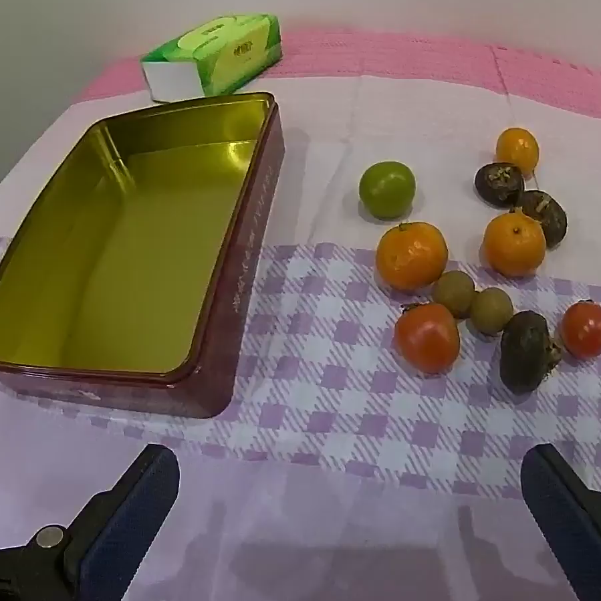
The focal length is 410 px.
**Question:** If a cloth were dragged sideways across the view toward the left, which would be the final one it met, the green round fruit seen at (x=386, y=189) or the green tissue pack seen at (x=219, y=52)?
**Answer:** the green tissue pack

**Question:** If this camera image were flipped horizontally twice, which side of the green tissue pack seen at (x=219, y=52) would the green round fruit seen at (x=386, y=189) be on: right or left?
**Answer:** right

